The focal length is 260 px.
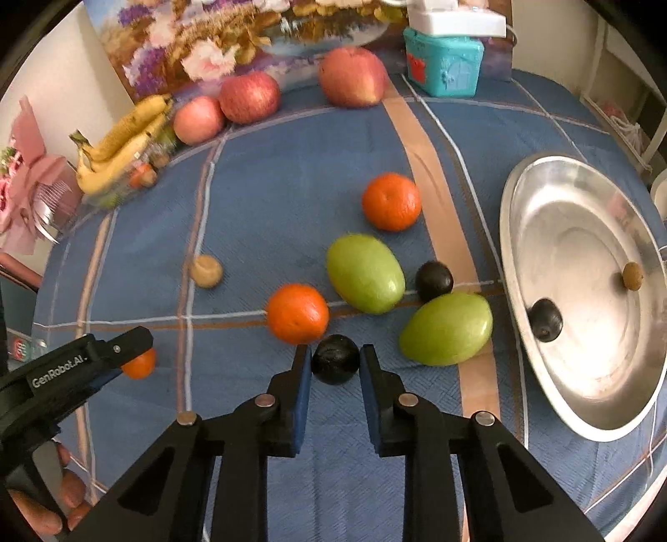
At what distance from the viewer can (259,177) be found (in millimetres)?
219

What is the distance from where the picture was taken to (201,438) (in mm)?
61

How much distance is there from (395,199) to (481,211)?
75mm

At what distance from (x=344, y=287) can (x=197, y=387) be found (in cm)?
13.6

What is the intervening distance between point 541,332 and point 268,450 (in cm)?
16.0

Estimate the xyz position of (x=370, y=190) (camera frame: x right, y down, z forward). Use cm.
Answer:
(2.5, -6.3, 16.0)

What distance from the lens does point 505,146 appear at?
17.8 cm

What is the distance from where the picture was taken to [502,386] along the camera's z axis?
4.97 inches

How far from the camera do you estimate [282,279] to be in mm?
180

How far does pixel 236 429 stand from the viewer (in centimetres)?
6.2

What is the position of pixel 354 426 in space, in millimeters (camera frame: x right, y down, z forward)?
(13, 85, 138)

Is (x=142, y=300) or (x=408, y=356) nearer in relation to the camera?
(x=408, y=356)

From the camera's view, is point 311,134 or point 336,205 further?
point 311,134

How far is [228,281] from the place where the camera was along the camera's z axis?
189 mm

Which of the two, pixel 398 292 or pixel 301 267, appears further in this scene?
pixel 301 267

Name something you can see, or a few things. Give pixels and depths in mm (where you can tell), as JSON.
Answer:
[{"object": "teal box", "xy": [444, 69]}, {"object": "small dark plum", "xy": [335, 364], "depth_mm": 122}, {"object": "tangerine", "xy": [140, 367], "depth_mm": 143}, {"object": "metal plate", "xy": [584, 375]}, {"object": "small brown fruit", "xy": [632, 275]}]

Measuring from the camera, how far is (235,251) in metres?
0.197

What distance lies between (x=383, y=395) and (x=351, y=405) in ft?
0.230
